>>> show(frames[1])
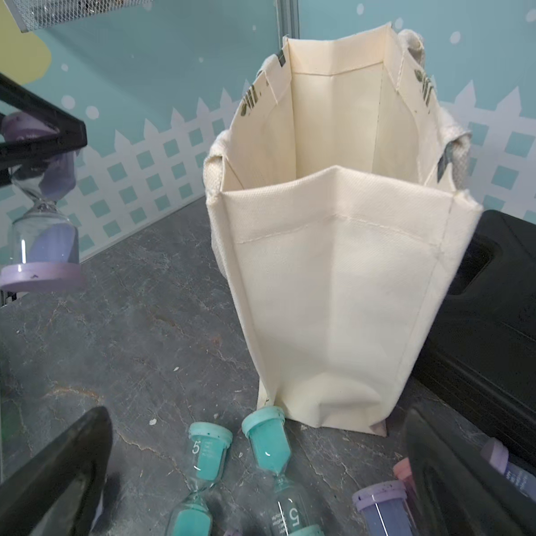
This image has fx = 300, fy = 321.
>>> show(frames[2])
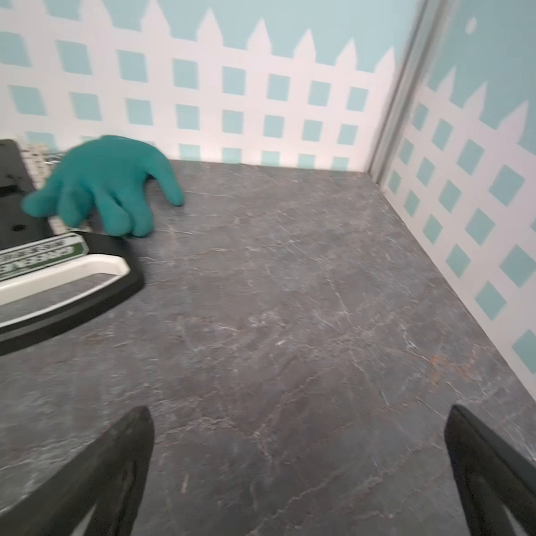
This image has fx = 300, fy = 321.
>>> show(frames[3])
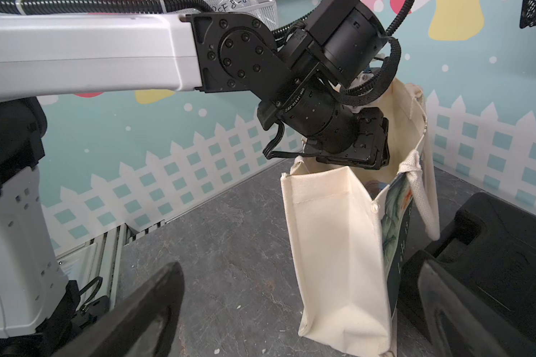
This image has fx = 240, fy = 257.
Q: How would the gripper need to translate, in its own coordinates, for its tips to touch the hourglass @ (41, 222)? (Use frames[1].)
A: I'd say 13.5 cm to the left, 2.5 cm up and 11.0 cm forward.
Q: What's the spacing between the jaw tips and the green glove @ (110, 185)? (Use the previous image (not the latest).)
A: 30.7 cm, roughly.
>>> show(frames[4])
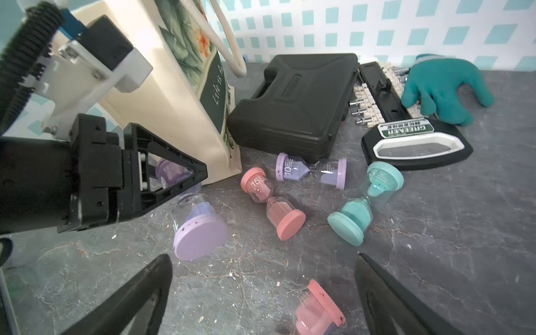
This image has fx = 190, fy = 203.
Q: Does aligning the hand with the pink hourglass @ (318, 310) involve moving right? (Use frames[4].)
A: yes
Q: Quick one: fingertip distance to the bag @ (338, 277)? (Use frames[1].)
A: The bag @ (338, 277) is 10.8 cm away.
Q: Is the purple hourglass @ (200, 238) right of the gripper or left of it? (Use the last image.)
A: Left, that's it.
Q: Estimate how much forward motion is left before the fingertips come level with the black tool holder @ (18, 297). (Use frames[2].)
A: 11.2 cm from the fingertips.
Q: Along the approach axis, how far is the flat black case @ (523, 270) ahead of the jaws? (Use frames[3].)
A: The flat black case @ (523, 270) is 14.7 cm ahead.
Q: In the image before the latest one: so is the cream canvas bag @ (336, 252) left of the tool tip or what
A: no
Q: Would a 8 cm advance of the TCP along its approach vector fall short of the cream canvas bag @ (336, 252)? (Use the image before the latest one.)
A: yes
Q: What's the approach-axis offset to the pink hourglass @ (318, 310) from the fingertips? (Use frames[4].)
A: About 3.9 cm.
